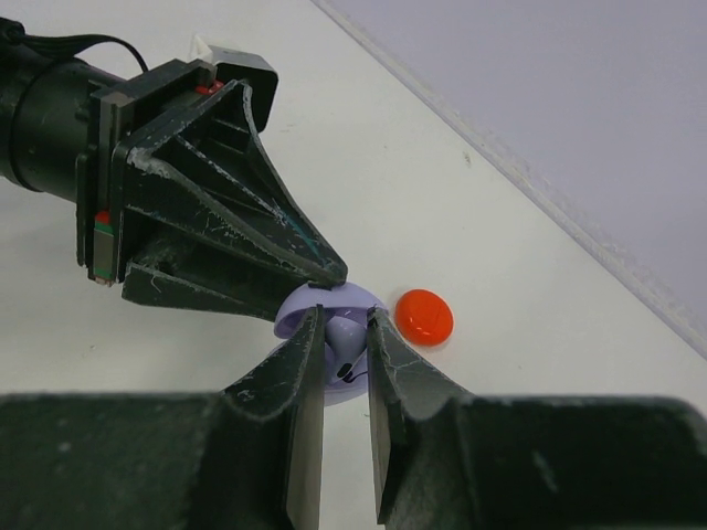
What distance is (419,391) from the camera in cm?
7.8

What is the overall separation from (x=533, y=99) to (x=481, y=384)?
0.36m

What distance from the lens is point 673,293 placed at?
0.49 m

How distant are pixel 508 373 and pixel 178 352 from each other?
0.26 m

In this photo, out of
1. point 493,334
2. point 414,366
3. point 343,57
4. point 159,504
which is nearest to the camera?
point 159,504

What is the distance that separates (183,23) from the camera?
489 millimetres

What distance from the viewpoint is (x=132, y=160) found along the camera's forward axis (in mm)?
134

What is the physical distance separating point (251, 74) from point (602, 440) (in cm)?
25.1

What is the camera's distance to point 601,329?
17.64 inches

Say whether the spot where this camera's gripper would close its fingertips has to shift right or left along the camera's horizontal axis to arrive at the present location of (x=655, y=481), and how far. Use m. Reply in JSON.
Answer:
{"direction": "right", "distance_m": 0.023}

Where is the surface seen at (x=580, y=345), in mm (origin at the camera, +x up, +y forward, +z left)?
(-77, 419, -222)

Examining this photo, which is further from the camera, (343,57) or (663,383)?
(343,57)

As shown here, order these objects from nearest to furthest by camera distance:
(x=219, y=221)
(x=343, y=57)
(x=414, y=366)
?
1. (x=414, y=366)
2. (x=219, y=221)
3. (x=343, y=57)

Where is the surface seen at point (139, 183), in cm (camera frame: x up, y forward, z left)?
(2.7, 13.8, 6.9)

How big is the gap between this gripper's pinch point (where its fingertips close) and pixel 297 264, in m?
0.03

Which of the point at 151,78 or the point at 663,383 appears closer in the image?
the point at 151,78

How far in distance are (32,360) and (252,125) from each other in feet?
0.58

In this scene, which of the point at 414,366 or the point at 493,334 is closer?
the point at 414,366

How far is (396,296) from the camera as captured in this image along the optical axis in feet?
1.20

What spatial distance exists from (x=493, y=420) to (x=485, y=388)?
1.099ft

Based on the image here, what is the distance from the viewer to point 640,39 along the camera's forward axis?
422 mm

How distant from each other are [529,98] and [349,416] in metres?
0.43

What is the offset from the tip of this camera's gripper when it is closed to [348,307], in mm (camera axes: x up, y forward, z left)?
(3, 1, 0)

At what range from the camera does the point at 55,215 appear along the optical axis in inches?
11.34

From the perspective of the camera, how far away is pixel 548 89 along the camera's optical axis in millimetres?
496

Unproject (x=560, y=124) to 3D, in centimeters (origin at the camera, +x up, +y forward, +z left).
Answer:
(16.7, 50.2, -24.3)

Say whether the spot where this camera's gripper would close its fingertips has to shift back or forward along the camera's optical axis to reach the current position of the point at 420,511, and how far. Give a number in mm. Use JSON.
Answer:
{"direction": "back", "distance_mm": 93}
